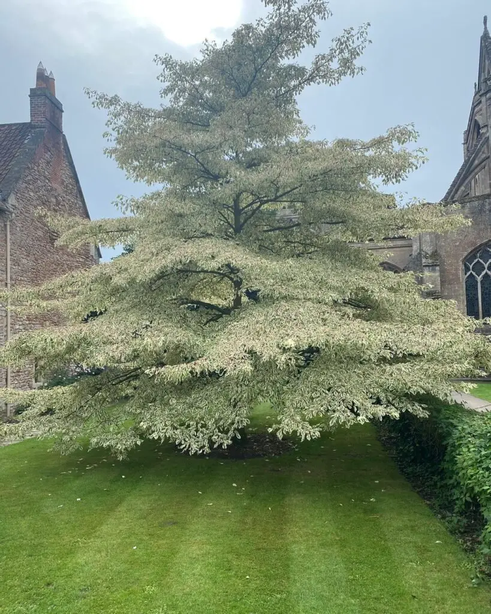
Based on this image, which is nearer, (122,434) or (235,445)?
(122,434)

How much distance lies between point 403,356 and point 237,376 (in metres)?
3.59

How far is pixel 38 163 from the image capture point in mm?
16047

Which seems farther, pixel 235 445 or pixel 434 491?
pixel 235 445

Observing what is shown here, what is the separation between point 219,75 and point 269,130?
5.59ft

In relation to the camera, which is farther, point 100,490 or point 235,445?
point 235,445

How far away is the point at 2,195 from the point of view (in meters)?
13.8

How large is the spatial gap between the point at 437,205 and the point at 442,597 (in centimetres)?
706

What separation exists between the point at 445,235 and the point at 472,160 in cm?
906

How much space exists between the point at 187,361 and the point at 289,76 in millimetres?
6573

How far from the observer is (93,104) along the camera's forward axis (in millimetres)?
9375

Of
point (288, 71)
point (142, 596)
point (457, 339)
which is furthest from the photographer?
point (288, 71)

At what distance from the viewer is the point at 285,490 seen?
25.6 feet

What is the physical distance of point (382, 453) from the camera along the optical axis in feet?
32.9

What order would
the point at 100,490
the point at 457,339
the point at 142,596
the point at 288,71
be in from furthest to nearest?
1. the point at 288,71
2. the point at 100,490
3. the point at 457,339
4. the point at 142,596

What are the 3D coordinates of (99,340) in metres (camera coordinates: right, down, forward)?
(-2.24, 0.52, 6.91)

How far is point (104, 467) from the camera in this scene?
9227 millimetres

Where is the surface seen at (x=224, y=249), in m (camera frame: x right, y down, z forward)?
(-0.36, -0.98, 7.71)

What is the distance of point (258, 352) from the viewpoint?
596cm

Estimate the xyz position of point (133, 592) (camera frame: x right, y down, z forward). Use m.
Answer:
(-1.20, 3.04, 4.81)

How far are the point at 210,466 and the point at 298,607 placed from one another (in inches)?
190

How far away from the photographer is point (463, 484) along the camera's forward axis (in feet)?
18.3

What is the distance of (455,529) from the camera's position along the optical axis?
6004 millimetres
